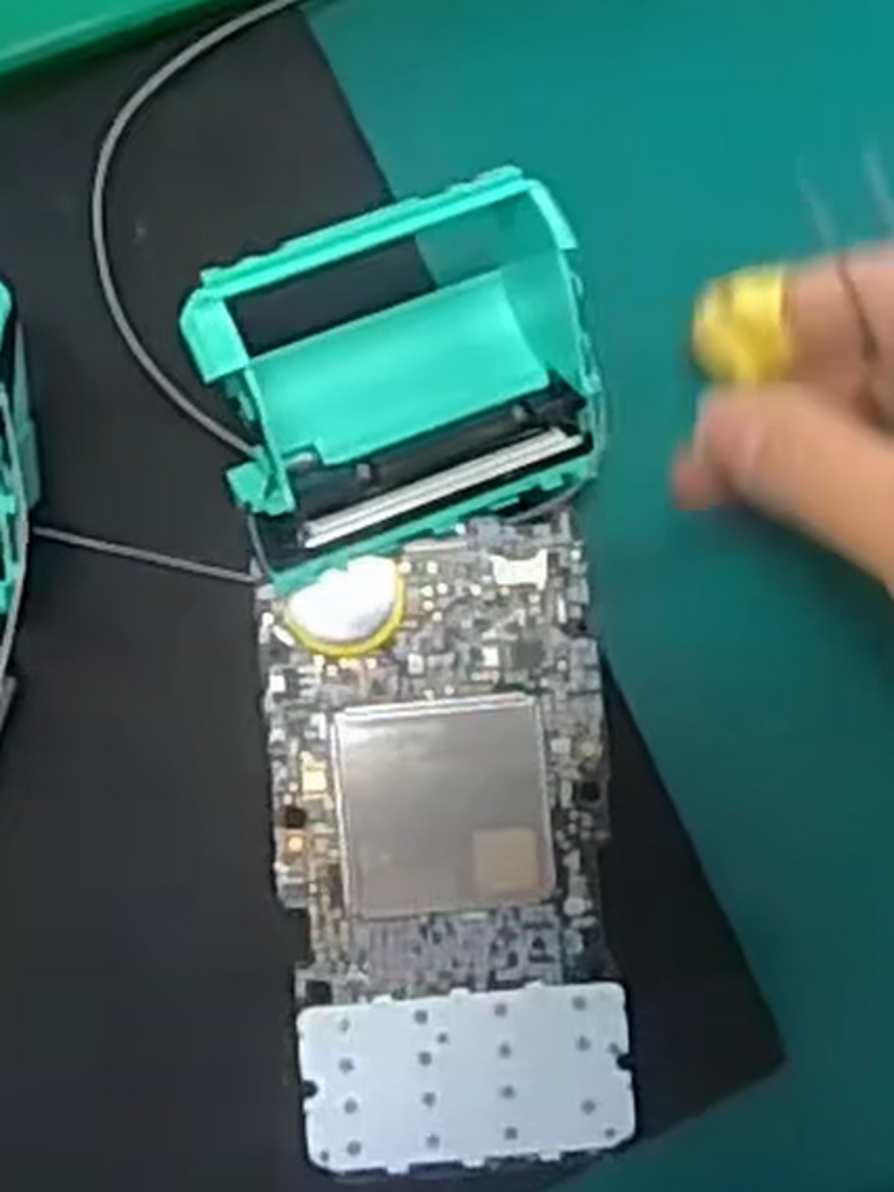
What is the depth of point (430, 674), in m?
0.291
